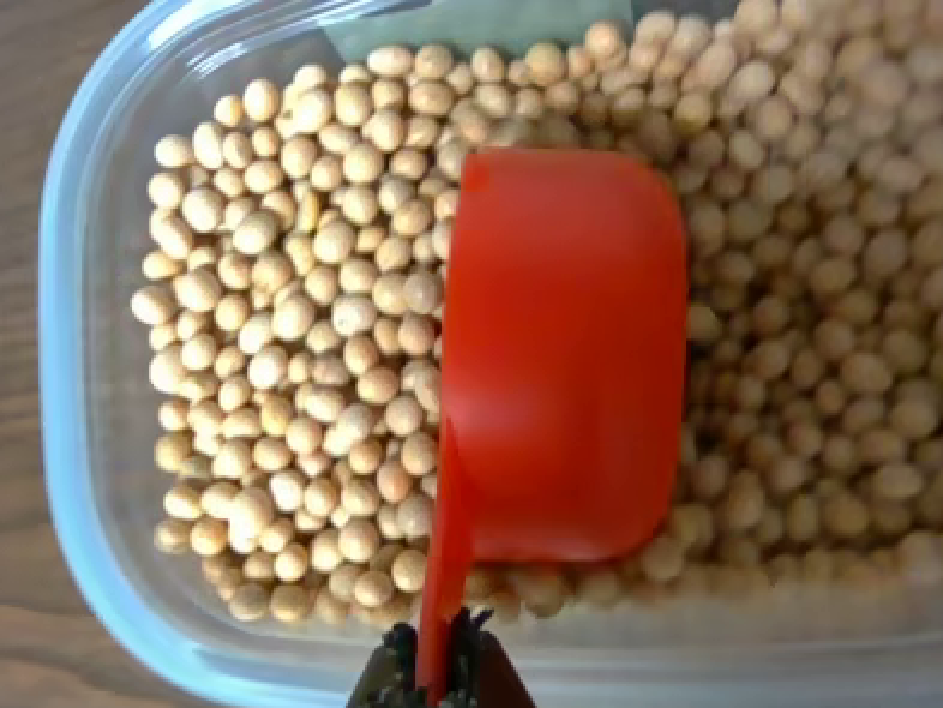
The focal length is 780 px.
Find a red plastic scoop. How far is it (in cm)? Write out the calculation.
Pixel: (569, 260)
Edges: (443, 421), (677, 439)
Apparent span = √((677 - 443)² + (439 - 421)²) = 235 px
Physical span ≈ 3.2 cm
Distance from the camera = focal length × physical span / apparent span = 780 × 3.2 / 235 = 10.6 cm
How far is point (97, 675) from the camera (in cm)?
21.0
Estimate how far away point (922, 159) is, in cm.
11.0
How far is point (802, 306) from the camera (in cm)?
11.7
